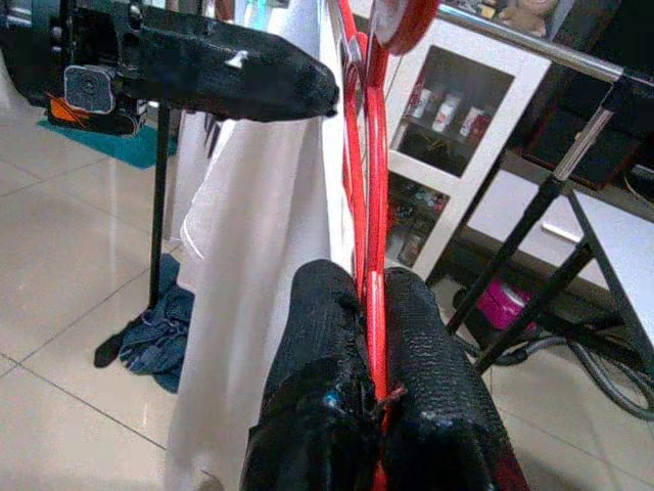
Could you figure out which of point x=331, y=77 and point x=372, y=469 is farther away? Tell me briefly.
My answer is point x=331, y=77.
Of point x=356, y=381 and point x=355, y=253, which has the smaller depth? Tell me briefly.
The nearer one is point x=356, y=381.
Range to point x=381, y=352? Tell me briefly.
Close to 7.1 cm.
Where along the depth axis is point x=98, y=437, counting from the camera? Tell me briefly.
82.9 cm.
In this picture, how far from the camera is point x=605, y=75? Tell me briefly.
Close to 56.9 cm.
